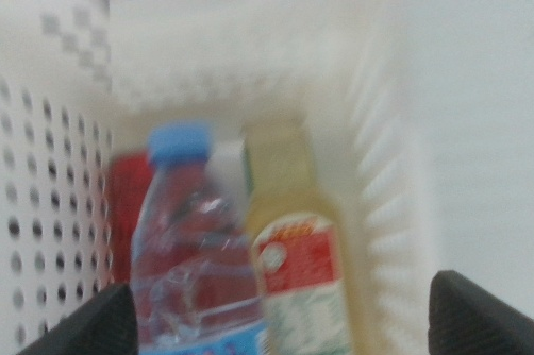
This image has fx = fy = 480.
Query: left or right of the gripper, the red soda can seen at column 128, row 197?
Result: left
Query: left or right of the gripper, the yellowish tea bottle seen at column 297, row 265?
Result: right
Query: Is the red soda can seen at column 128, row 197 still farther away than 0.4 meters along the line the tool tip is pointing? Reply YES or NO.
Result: NO
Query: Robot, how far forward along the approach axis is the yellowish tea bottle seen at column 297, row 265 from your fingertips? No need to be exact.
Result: about 5 inches
